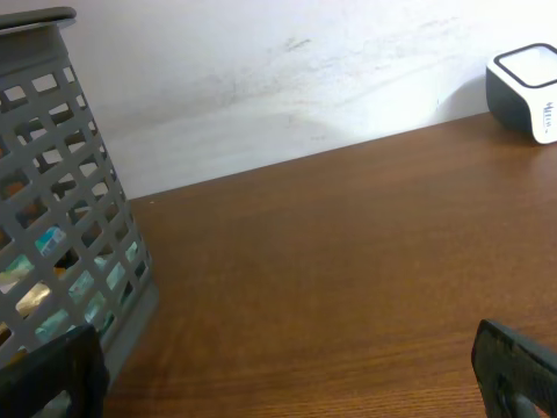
1. What's the distance to the spot at column 134, row 181 from the camera position?
Options: 0.99 m | 1.41 m | 0.70 m
0.70 m
2. What's the distance to the spot at column 283, row 70 from the camera position?
Options: 0.35 m | 0.92 m | 1.50 m | 0.57 m
0.57 m
3. What's the distance to the spot at column 6, row 289 from the camera position?
Options: 0.14 m | 0.45 m | 0.25 m
0.25 m
